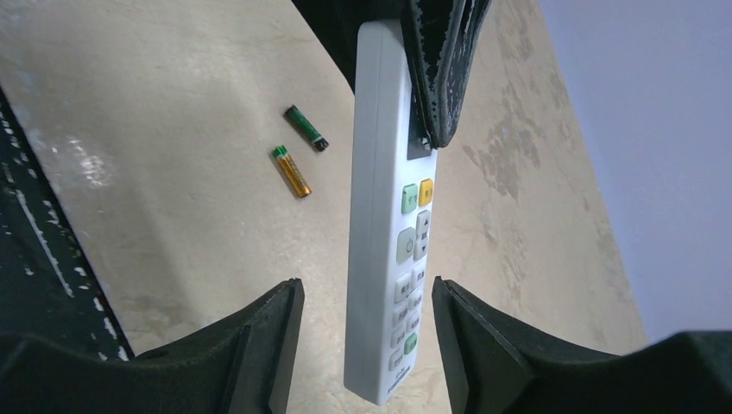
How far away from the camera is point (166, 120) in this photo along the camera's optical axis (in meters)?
0.244

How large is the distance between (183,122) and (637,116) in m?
0.678

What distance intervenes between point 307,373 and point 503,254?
0.279 m

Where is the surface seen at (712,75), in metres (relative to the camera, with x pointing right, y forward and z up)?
(0.487, 0.532, 0.196)

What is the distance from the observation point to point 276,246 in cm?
27.8

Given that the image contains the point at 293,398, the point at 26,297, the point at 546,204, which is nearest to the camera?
the point at 26,297

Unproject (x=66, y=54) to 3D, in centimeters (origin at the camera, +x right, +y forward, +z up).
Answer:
(-17.9, 21.6, 9.2)

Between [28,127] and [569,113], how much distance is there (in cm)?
68.5

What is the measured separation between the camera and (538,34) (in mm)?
604

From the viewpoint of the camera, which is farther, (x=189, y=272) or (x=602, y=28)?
(x=602, y=28)

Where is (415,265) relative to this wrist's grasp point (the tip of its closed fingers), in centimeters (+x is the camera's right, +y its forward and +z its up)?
(1.9, 0.6, 0.4)

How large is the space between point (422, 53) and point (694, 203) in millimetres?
703

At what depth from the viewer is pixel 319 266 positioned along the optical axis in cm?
29.8

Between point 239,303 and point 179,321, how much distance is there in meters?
0.038

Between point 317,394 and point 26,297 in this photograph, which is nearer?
point 26,297

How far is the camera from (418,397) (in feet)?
1.111

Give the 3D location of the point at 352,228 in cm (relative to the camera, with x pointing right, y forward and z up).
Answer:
(-0.8, 14.0, -0.6)

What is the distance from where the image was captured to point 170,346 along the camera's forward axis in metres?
0.078

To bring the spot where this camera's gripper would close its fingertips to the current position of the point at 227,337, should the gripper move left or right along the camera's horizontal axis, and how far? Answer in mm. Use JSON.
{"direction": "left", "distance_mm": 29}

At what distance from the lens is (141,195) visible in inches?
9.03

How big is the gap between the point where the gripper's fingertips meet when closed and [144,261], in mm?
157

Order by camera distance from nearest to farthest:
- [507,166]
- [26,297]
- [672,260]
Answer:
[26,297], [507,166], [672,260]

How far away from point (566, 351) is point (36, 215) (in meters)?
0.250

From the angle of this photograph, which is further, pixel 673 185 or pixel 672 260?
pixel 672 260

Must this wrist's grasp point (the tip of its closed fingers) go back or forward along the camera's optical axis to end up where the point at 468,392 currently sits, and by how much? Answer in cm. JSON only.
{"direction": "back", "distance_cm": 5.5}

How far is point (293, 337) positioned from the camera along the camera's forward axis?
0.124m

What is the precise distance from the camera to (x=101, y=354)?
20.4cm
